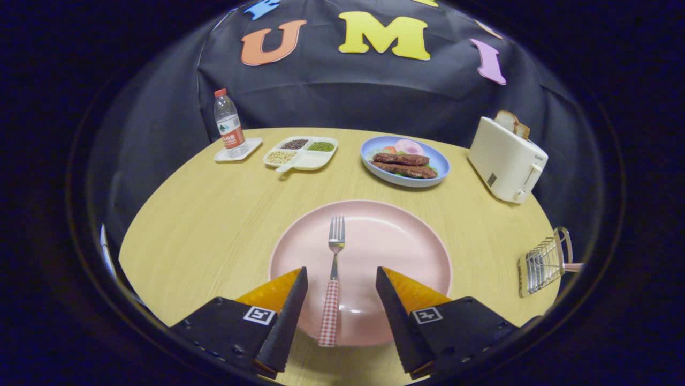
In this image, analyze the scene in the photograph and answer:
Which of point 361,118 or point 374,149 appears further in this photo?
point 361,118

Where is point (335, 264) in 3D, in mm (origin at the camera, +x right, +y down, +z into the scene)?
(-13, 87, 181)

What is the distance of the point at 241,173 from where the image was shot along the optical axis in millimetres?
343

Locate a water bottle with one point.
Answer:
(229, 123)

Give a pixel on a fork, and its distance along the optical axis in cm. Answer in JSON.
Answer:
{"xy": [333, 279], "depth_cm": 15.8}

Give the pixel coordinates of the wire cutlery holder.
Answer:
(543, 262)

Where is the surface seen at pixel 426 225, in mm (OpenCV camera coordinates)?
(103, 42, 206)

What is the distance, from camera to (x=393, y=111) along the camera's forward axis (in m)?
0.58

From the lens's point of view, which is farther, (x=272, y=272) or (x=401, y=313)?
(x=272, y=272)

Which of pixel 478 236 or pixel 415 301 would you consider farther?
pixel 478 236

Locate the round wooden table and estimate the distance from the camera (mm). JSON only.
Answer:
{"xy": [214, 215], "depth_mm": 239}

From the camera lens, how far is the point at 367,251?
202 mm

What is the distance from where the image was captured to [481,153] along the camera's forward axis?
13.26 inches

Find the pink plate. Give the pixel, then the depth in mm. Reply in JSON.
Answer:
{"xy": [406, 252], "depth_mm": 198}

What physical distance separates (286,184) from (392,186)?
199mm

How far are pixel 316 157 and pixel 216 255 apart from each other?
0.976 ft

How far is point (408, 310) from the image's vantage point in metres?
0.07

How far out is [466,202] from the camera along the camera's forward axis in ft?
0.93

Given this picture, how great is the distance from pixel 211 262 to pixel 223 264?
0.03 meters

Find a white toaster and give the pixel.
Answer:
(506, 157)

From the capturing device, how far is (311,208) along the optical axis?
0.868 ft

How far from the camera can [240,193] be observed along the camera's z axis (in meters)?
0.29

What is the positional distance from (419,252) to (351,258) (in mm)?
87
